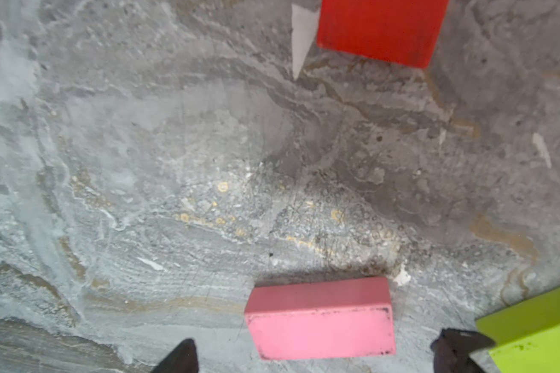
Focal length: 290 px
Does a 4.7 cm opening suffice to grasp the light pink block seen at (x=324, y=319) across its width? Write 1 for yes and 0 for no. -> 1
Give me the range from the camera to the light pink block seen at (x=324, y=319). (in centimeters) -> 11.2 cm.
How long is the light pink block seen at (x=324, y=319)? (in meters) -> 0.057 m.
